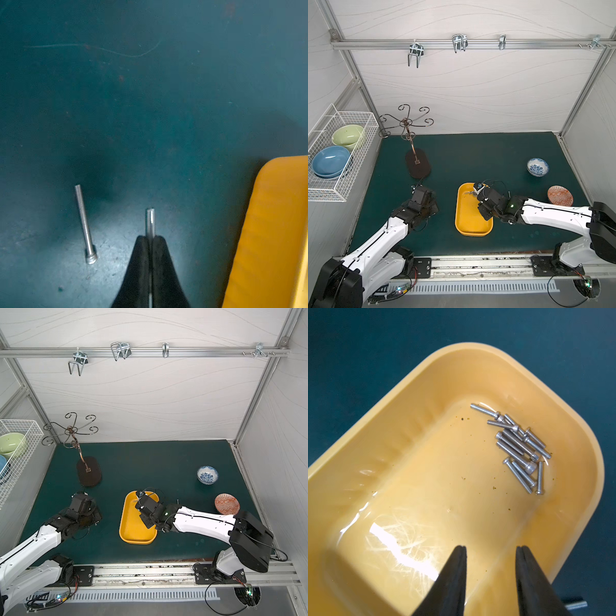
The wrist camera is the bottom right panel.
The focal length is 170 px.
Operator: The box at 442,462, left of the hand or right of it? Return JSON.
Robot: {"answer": "left"}
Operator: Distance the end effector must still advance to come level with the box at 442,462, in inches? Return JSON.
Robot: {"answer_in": 4.1}
